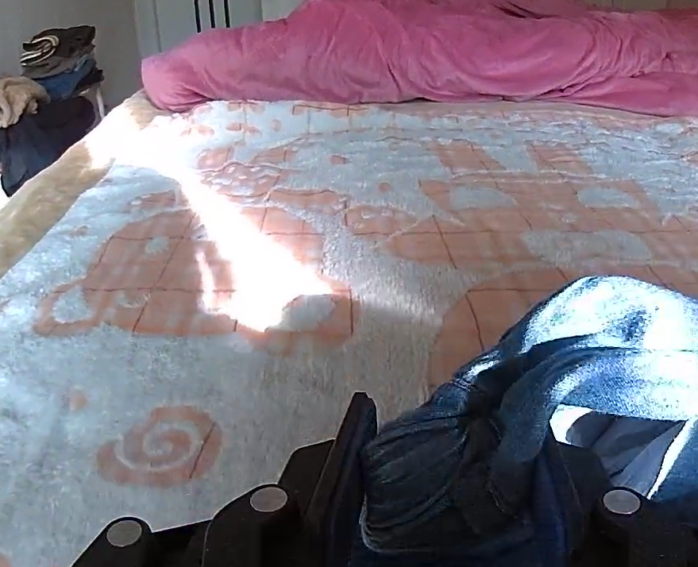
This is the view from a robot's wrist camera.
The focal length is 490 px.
How far off is the jeans at x=641, y=358 from the bed at x=203, y=279? (in cm) Answer in JSON.
Answer:
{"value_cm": 31.4}
What is the direct line distance between the point at x=117, y=179 and the point at x=474, y=445? (in cm) Answer in JSON.
Answer:
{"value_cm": 56.2}
Which is at a greater distance from the camera, the jeans at x=641, y=358 or the point at x=117, y=179? Answer in JSON.
Answer:
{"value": "point at x=117, y=179"}
Find the depth of the point at x=275, y=521. (in cm) Answer in JSON.
Answer:
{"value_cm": 7.3}
I want to know how far the bed at x=203, y=279 is from the camera. (in cm) Answer in JSON.
Answer:
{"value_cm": 35.5}
Please report the distance between the lens and the point at x=228, y=382. (in cm) Answer in JSON.
Answer:
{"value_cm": 27.1}
Does the point at x=669, y=81 appear closer to the camera than the point at x=474, y=445 in this picture? Answer in JSON.
Answer:
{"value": false}
For the log: distance between the point at x=229, y=25 and the point at x=378, y=15? (in cm) Answer in JSON.
Answer:
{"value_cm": 267.9}
